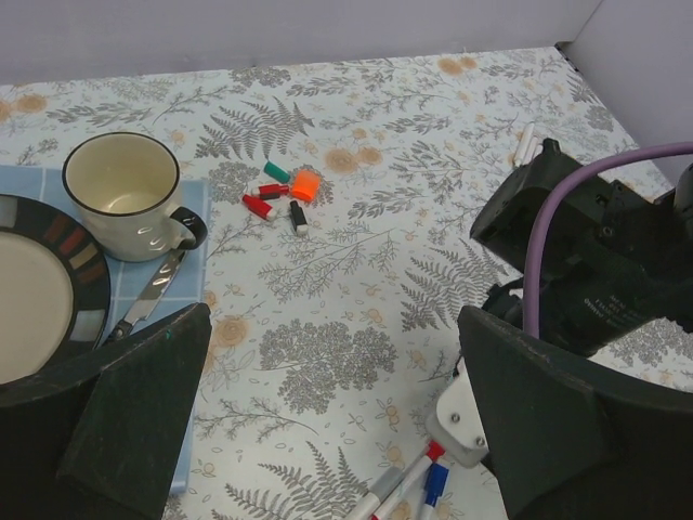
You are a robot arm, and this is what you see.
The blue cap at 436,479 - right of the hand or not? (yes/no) Yes.
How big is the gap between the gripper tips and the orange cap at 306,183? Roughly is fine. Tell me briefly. About 0.35 meters.
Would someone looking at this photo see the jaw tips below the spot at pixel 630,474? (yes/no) No.
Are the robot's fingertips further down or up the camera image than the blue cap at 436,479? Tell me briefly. The robot's fingertips are further up in the camera image.
